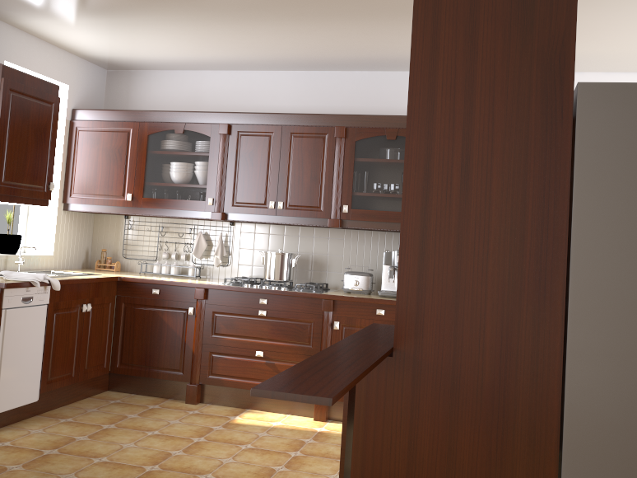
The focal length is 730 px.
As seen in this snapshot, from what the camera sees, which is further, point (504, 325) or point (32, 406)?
point (32, 406)

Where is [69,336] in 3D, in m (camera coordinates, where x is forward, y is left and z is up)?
(4.67, 1.59, -0.62)

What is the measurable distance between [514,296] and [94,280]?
318cm

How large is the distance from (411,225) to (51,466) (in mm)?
2182

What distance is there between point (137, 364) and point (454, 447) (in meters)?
3.13

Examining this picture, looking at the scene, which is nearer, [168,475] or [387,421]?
[387,421]

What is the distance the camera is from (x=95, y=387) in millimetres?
5056

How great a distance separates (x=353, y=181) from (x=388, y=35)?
1014 millimetres

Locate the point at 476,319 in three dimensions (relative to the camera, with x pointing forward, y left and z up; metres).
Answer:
(2.53, -0.54, -0.27)

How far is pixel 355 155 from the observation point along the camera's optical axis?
16.1 feet

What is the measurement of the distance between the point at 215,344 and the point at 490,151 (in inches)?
117

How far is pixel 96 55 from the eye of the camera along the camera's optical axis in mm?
5429

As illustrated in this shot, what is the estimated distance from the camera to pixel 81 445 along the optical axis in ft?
12.8

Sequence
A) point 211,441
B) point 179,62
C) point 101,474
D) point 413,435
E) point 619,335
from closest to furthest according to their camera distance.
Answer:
1. point 619,335
2. point 413,435
3. point 101,474
4. point 211,441
5. point 179,62

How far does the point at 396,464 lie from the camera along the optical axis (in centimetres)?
259

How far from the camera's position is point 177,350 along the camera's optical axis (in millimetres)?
5074

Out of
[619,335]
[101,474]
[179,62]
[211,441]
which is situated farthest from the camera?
[179,62]

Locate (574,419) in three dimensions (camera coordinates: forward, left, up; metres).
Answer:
(2.45, -0.84, -0.59)

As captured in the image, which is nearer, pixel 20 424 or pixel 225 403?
pixel 20 424

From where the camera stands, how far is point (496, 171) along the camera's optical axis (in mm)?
2520

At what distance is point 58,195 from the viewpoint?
5.40 meters

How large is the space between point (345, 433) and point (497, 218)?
3.18ft

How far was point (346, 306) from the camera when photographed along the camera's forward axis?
15.7 ft
